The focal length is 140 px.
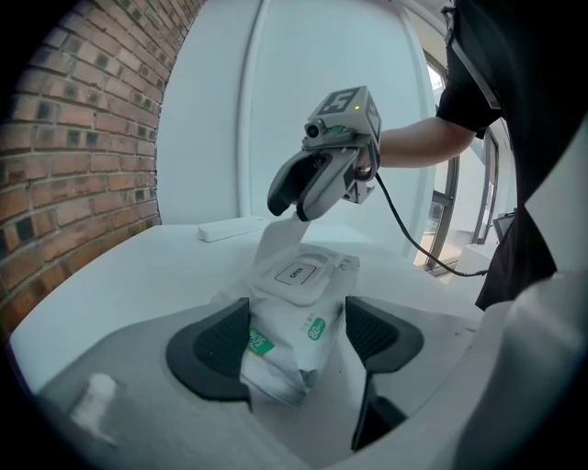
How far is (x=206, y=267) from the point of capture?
0.225 m

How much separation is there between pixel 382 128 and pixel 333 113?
1.934ft

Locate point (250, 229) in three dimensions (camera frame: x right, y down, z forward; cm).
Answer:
(-14.2, -0.4, 41.8)

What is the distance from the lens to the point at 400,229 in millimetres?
663

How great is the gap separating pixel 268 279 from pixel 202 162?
1.828 feet

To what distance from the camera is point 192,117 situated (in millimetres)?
369

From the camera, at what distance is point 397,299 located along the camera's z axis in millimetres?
170

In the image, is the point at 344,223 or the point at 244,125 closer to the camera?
the point at 244,125

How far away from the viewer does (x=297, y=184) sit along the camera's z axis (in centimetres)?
19.1

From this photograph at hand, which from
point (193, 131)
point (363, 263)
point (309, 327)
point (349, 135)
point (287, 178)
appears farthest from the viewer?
point (193, 131)

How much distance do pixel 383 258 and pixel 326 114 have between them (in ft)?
1.041

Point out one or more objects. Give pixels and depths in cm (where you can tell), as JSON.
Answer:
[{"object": "white wet wipes pack", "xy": [292, 317], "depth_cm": 7.5}, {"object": "hard lid", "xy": [297, 273], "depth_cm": 10.7}, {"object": "black cable", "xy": [404, 229]}]

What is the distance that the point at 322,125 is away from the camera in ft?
0.499

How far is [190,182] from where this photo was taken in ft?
1.474

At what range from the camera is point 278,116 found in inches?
16.81

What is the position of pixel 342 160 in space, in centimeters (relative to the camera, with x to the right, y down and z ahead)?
(4.7, -7.1, 12.8)

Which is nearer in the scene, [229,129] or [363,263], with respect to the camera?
[363,263]

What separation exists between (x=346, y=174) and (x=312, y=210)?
51 millimetres
